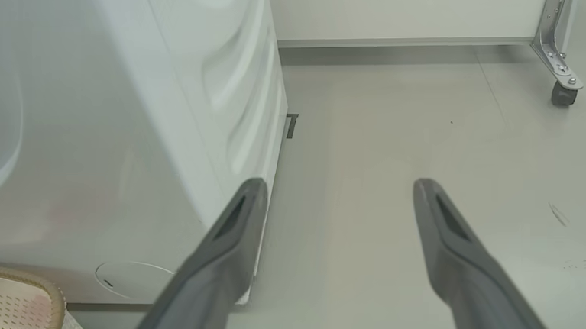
Between the spot at pixel (x=564, y=210) and the spot at pixel (x=233, y=120), what's the distance?
(1) 558 mm (2) 1765 mm (3) 3140 mm (4) 993 mm
1
Could you estimate how far the spot at pixel (x=564, y=210) is from the camera?
(1) 379 mm (2) 1408 mm (3) 586 mm (4) 909 mm
3
Along the viewing direction, how far away is the spot at pixel (x=551, y=230)?
(1) 356 mm (2) 562 mm (3) 887 mm
2
From where the camera sits, does the spot at pixel (x=419, y=60) lie nearer than the spot at pixel (x=233, y=120)?
(1) No (2) Yes
1
Kindly provide the distance between the spot at pixel (x=419, y=60) and the spot at pixel (x=491, y=134).
(1) 73 mm (2) 340 mm (3) 157 mm
2
